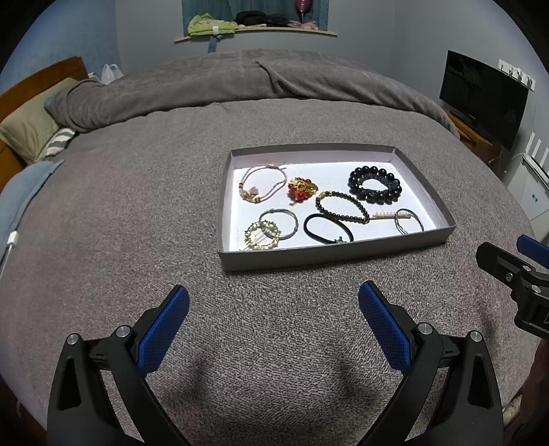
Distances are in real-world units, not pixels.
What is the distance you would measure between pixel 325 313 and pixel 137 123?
2.454 feet

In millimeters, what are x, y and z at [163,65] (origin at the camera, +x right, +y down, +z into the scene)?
(-652, -952, 842)

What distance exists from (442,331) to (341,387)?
12.1cm

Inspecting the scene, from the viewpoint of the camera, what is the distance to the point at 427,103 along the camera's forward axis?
0.560 metres

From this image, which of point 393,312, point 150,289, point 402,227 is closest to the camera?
point 393,312

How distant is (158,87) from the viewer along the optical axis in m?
0.566

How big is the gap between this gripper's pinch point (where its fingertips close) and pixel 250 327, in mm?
70

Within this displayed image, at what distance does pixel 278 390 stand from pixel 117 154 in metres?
0.582

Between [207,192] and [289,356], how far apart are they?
0.794 feet

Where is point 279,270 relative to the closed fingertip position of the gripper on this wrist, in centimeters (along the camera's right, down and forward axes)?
(0.5, 0.9, 7.7)

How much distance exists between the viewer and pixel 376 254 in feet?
0.694

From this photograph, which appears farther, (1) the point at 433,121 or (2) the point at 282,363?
(1) the point at 433,121

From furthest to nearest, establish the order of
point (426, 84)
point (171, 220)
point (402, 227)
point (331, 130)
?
point (426, 84), point (331, 130), point (171, 220), point (402, 227)

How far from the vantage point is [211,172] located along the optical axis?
1.084 ft

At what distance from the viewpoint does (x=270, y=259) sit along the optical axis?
0.193m

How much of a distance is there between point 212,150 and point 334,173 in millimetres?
231

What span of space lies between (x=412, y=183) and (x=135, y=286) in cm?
41.7

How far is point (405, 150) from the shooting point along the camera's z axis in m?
0.381

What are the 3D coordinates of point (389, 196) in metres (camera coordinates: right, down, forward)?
(0.161, -0.043, 0.264)

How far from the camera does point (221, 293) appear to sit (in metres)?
0.192

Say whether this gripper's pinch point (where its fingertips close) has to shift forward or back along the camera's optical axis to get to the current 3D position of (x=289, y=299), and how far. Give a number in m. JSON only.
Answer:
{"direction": "forward", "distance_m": 0.057}

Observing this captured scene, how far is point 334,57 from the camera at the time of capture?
931mm

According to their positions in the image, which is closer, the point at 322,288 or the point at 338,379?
the point at 338,379

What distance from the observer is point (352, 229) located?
242 millimetres

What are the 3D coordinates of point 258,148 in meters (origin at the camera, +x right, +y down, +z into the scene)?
(-0.025, -0.120, 0.308)

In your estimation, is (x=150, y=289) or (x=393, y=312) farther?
(x=150, y=289)

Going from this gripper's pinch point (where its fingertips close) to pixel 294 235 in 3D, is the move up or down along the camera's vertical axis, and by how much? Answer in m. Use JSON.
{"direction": "up", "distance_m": 0.025}
